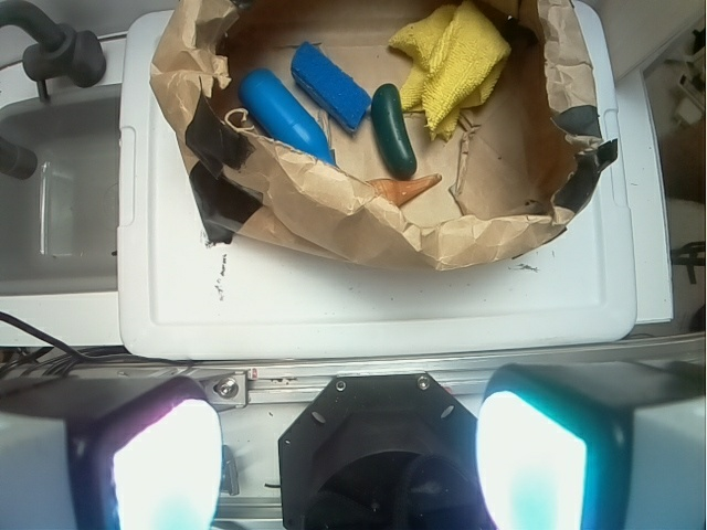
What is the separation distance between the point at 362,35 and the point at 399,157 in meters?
0.109

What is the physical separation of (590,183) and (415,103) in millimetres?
153

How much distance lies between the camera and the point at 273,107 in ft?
0.849

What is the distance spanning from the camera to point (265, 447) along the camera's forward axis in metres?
0.267

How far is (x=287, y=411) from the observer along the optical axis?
26.9 centimetres

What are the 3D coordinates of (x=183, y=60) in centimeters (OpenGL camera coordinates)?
(-8.3, 11.5, -19.2)

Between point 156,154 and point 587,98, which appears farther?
point 156,154

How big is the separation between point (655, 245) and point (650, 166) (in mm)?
65

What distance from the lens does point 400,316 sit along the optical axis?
0.885 ft

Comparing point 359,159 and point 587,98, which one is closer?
point 587,98

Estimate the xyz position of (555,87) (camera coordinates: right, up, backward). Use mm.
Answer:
(120, 100, -189)

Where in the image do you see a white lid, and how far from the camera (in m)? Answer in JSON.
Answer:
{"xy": [365, 304], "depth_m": 0.270}

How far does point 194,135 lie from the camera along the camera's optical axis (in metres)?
0.187

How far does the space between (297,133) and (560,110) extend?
6.44 inches

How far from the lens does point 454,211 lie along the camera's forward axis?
0.919 feet

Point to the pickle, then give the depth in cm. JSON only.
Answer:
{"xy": [392, 129], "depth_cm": 26.5}

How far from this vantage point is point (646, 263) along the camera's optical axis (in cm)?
27.2

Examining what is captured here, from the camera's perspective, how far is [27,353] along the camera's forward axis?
28.8 cm
